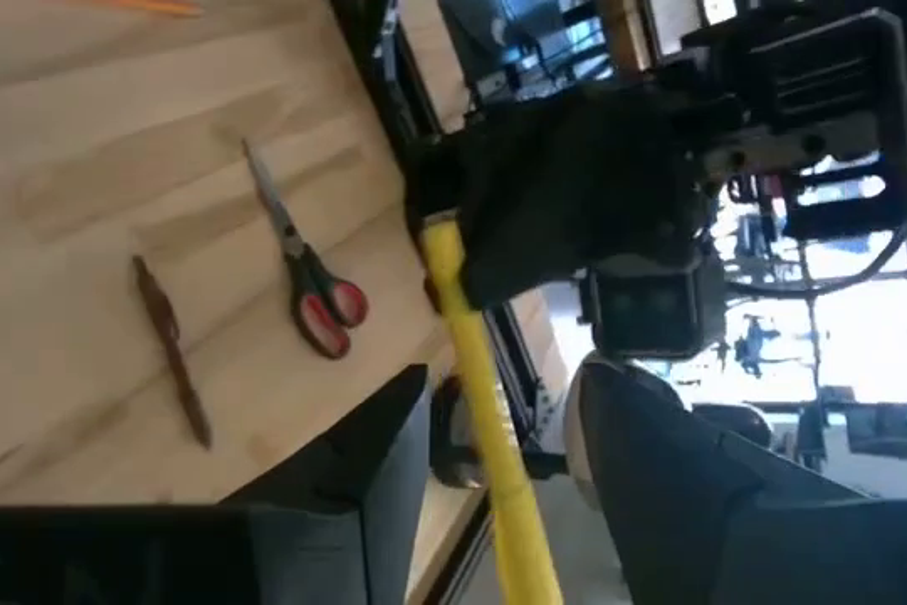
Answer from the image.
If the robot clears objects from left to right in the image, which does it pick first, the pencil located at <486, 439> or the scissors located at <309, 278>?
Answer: The scissors.
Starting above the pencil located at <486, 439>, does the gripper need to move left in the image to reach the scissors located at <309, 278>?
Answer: Yes.
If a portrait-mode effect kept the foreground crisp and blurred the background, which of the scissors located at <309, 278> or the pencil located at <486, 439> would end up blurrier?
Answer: The scissors.
